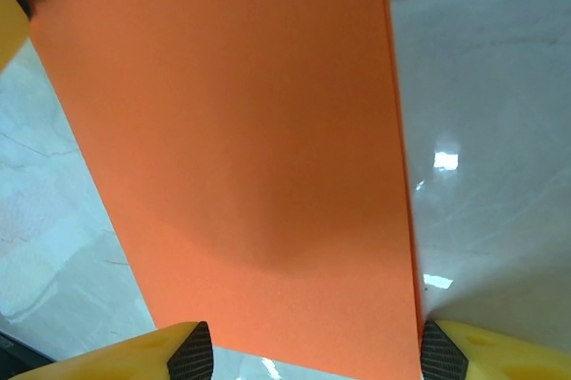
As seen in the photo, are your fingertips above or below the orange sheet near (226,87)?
The fingertips appear below the orange sheet near (226,87) in the photo.
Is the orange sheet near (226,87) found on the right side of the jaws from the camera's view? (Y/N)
N
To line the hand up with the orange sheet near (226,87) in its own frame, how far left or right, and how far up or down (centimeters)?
Move 1.9 cm left and 5.7 cm up.
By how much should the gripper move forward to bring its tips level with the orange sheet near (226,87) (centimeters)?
1.3 cm more.
